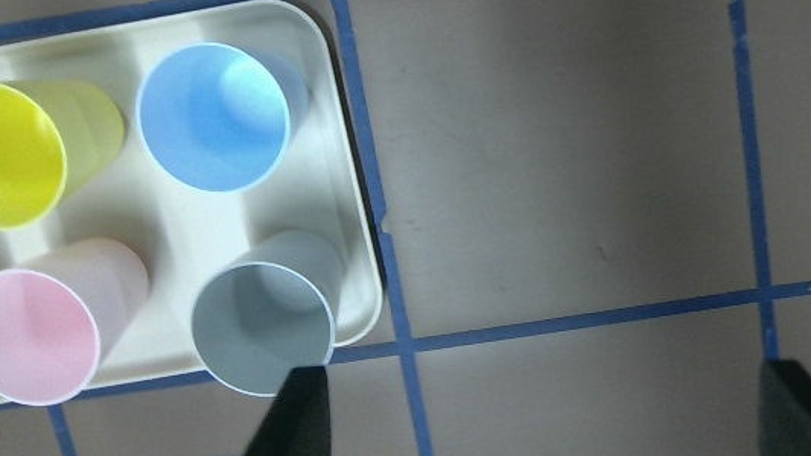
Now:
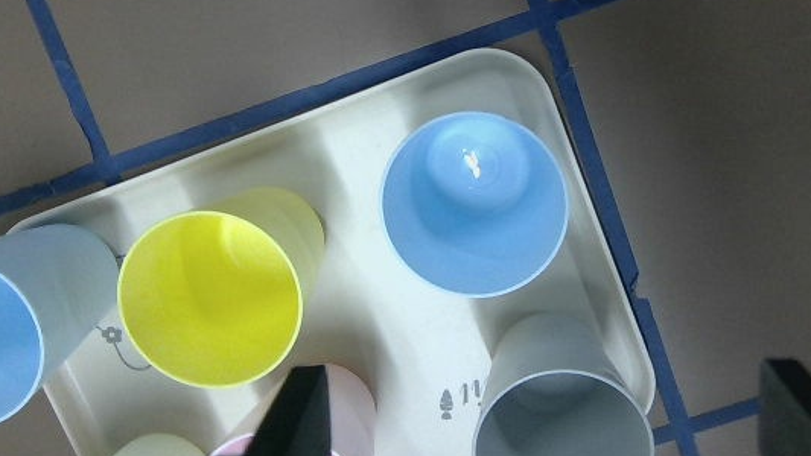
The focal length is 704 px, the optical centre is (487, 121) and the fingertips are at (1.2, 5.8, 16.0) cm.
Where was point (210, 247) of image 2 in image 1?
[25, 122]
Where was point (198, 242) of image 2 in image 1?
[12, 116]
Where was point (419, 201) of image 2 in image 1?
[196, 115]
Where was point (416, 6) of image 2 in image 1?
out of view
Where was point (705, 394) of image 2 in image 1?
[429, 321]
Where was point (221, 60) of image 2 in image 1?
out of view
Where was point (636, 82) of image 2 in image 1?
[405, 53]
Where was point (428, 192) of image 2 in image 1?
[211, 110]
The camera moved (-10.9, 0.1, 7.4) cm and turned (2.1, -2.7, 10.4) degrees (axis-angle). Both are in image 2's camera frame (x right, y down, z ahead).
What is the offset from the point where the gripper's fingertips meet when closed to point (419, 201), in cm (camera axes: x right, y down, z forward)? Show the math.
In image 1: (196, 115)
Lens distortion: small
Without the rotation = (196, 115) rotated by (-2.1, 2.7, -10.4) degrees = (239, 189)
Shift in x = 239 − 419 = -180 px
Pixels from centre = 239 − 487 = -248 px
Depth = (focal length × move right − pixels from centre × move ahead) ÷ shift = (704 × (-10.9) − (-248) × 7.4) ÷ (-180) = (-7673.6 − (-1835.2)) ÷ (-180) = -5838.4 ÷ (-180) = 32.4 cm
Right of the camera = (x − centre x) × depth ÷ focal length = (419 − 487) × 32.4 ÷ 704 = -3.1 cm
Down from the camera = (y − centre y) × depth ÷ focal length = (201 − 121) × 32.4 ÷ 704 = 3.7 cm
Offset = (right, down, depth) − fingertips = (-3.1, 3.7, 32.4) − (1.2, 5.8, 16.0) = (-4.3, -2.1, 16.4) cm
Between the fingers? no
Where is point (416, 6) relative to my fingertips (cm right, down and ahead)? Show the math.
In image 1: out of view, so can't triangulate
Estimated depth ≈ 34.7 cm
Right of the camera = (x − centre x) × depth ÷ focal length = (416 − 487) × 34.7 ÷ 704 = -3.5 cm
Down from the camera = (y − centre y) × depth ÷ focal length = (6 − 121) × 34.7 ÷ 704 = -5.7 cm
Offset = (right, down, depth) − fingertips = (-3.5, -5.7, 34.7) − (1.2, 5.8, 16.0) = (-4.7, -11.5, 18.7) cm
Between the fingers? no
